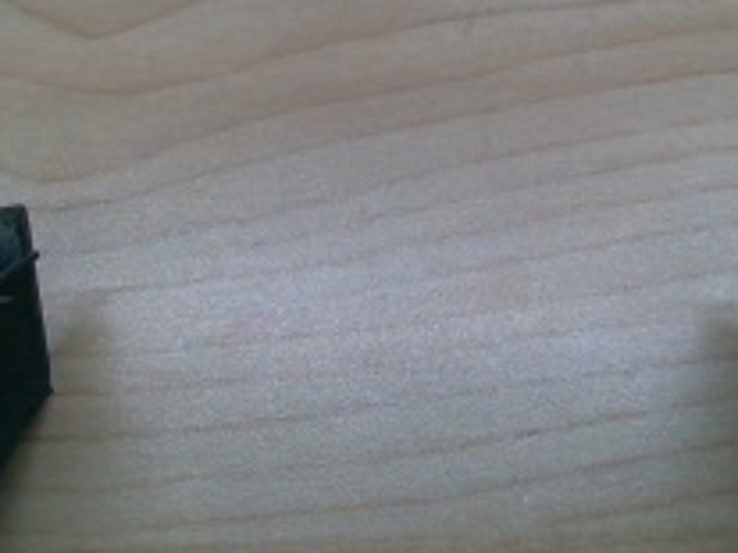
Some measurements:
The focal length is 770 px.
Input: How far is pixel <718, 511> from where the picture was taken in centimetres?
Output: 9.2 centimetres
Input: How far is pixel <322, 440> from me, looking through this camera in centimetres?
Output: 9.3 centimetres
Input: need distance pixel <48, 351> to pixel <615, 87>
Report lengths in centimetres.
Output: 8.6 centimetres
Input: Depth estimate for pixel <672, 222>, please. Report lengths in centimetres.
Output: 10.5 centimetres
Input: What's the length of the vector from pixel <322, 440> to pixel <30, 90> in centimetres?
Output: 6.6 centimetres
